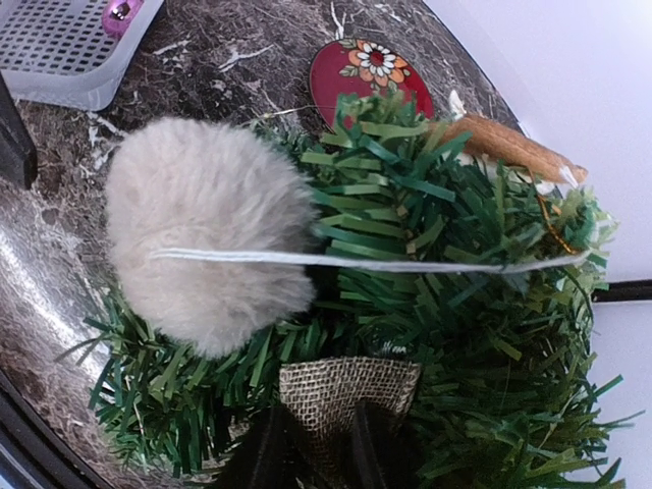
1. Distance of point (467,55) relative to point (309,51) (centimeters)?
That's roughly 27.6 cm.
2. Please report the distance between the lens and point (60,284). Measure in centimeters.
Approximately 23.7 cm.
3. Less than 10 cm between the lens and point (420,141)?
yes
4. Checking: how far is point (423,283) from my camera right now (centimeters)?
It's about 7.7 cm away.
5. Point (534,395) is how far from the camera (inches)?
Somewhere near 2.8 in.
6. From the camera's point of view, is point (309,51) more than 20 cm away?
yes
